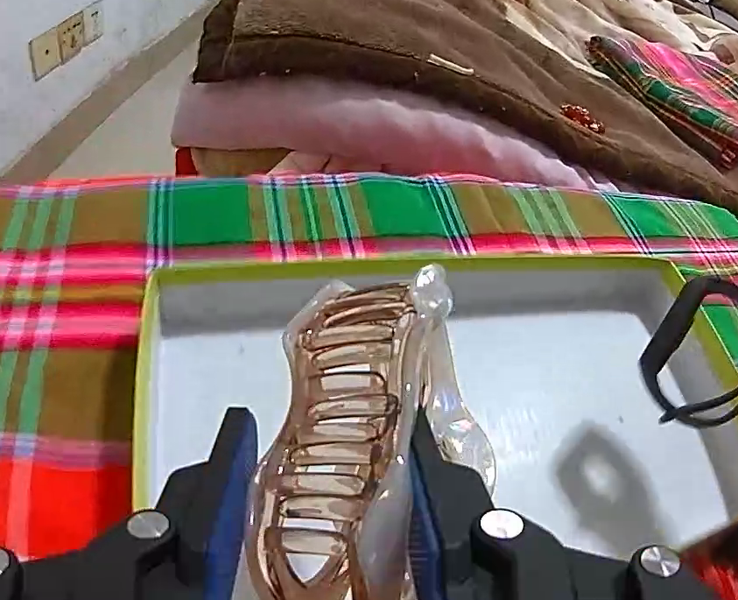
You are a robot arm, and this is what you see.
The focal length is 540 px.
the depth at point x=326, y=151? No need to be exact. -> From the lens, point x=326, y=151 is about 17 inches away.
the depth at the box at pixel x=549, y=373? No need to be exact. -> From the lens, the box at pixel x=549, y=373 is about 10 inches away.
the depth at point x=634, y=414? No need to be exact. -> From the lens, point x=634, y=414 is about 10 inches away.
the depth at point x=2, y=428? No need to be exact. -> From the lens, point x=2, y=428 is about 7 inches away.
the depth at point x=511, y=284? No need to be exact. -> From the lens, point x=511, y=284 is about 10 inches away.
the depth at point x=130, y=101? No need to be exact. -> From the lens, point x=130, y=101 is about 48 inches away.
